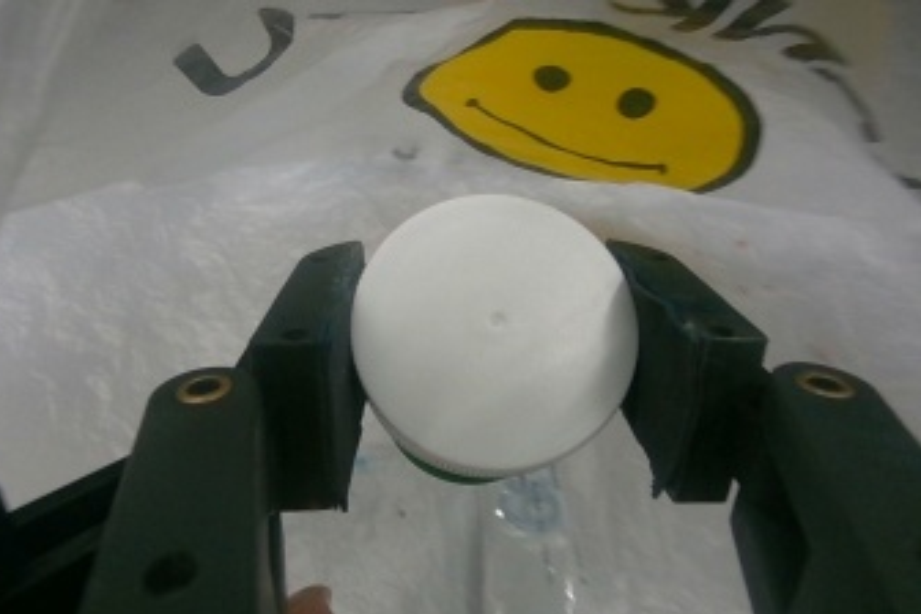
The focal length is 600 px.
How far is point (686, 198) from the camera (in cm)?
26.6
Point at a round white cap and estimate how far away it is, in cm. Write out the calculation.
Pixel: (494, 324)
Edges: (431, 207), (556, 457)
Size in pixels = sqrt((556 - 431)**2 + (457 - 207)**2) = 280 px
Physical size ~ 3.7 cm
Depth = focal length * physical size / size in pixels = 600 * 3.7 / 280 = 7.9 cm
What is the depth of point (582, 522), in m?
0.170
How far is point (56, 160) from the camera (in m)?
0.261
